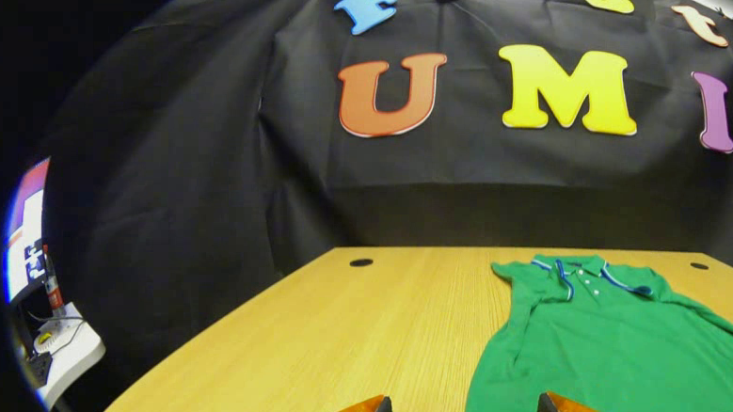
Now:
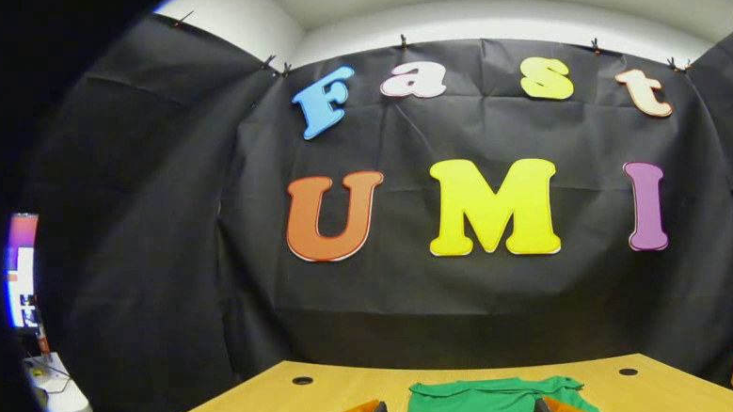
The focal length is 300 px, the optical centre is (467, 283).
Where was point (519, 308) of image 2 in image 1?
[597, 187]
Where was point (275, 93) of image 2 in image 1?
[312, 7]
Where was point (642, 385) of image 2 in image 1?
[714, 279]
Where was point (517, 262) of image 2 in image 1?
[594, 140]
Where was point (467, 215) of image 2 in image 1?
[541, 92]
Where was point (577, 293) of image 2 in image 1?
[651, 179]
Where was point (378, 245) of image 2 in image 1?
[445, 118]
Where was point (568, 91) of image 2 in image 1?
[629, 8]
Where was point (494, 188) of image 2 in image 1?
[568, 71]
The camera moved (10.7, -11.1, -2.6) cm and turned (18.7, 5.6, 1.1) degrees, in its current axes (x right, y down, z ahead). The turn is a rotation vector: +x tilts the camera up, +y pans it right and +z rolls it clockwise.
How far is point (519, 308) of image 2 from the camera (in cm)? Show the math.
Match in image 1: (597, 187)
Lens distortion: too large to triangulate
Estimated depth: about 73.6 cm
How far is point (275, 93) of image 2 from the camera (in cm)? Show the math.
Match in image 1: (312, 7)
Lens distortion: too large to triangulate
Estimated depth: about 72.0 cm
